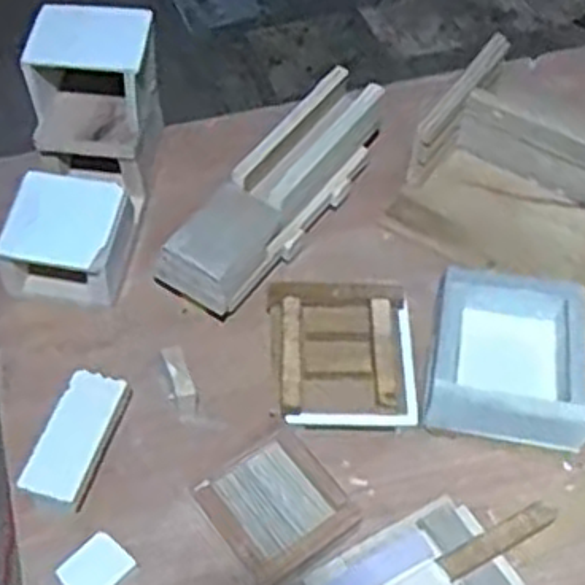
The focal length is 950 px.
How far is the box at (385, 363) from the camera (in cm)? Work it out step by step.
Edges: (272, 354), (413, 354)
Actual span ≈ 12.5 cm
Apparent span = 413 − 272 = 141 px
Distance from the camera = focal length × actual span ÷ apparent span = 950 × 12.5 ÷ 141 = 84.2 cm
